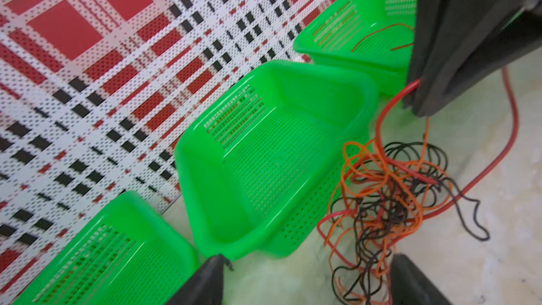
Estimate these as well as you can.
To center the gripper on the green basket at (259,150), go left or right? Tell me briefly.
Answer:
Left!
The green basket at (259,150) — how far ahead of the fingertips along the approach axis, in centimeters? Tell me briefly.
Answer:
Around 35.6 cm forward.
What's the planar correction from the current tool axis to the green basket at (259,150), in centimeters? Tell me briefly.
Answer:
Go 9.1 cm left and 16.5 cm down.
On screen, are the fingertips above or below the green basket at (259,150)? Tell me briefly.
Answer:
The fingertips appear below the green basket at (259,150) in the photo.
